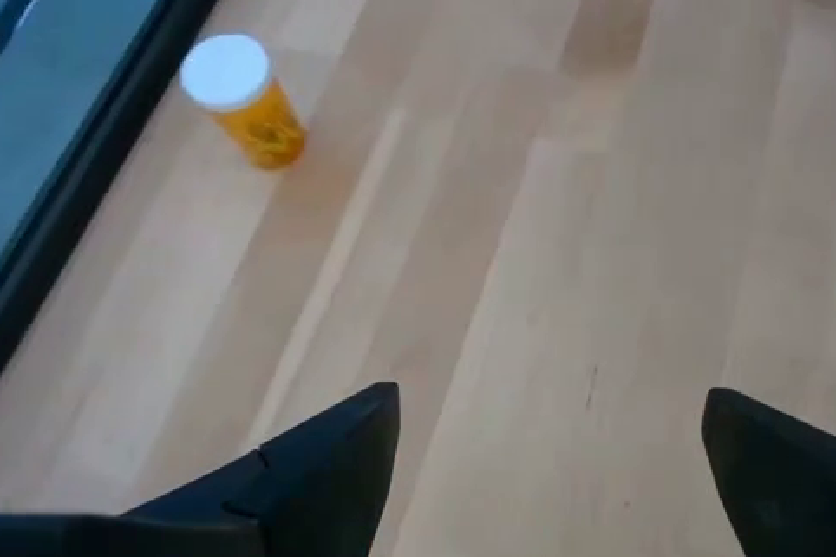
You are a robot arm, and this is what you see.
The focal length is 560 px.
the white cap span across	5 centimeters.
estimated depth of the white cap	29 centimeters.
